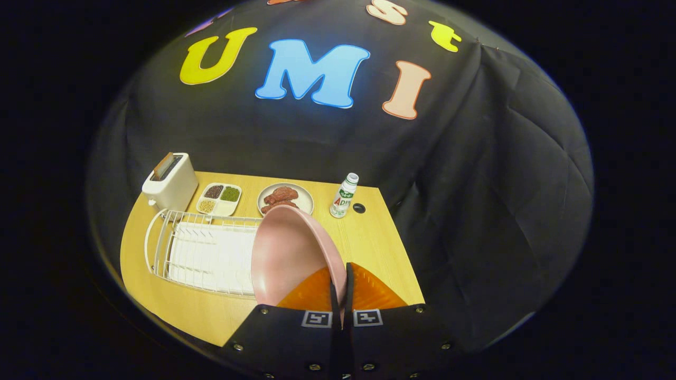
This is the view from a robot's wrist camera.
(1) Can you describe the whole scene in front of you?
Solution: My gripper's orange fingers are holding a pink dish over a light wooden table. On the table are a white toaster with bread in it, a divided dish of small foods, a plate of brown food, a white bottle and a white wire dish rack. Behind it hangs a black cloth decorated with large colorful letters.
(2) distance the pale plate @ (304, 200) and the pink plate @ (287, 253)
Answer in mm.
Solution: 449
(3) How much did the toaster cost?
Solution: I can't tell the toaster's price from the photo.
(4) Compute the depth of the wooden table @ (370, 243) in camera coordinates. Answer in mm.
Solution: 585
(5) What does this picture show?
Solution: It shows my gripper holding a pink dish above a wooden table with a dish rack, a toaster, food and a bottle on it, in front of a black cloth with colorful letters.
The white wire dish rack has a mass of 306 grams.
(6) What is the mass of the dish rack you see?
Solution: The dish rack has a mass of 306 grams.
